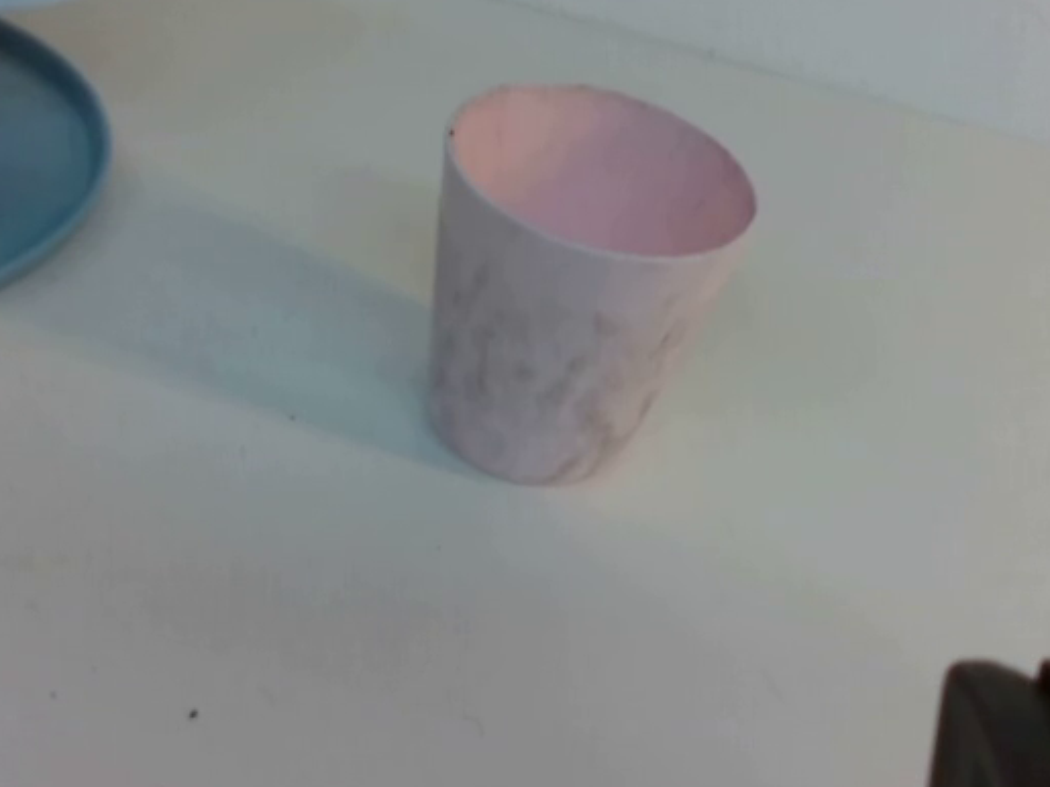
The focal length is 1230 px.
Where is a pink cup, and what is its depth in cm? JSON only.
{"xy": [596, 219], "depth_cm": 34.5}
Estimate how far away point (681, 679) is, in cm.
30.3
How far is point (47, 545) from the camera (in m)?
0.284
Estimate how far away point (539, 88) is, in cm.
31.9
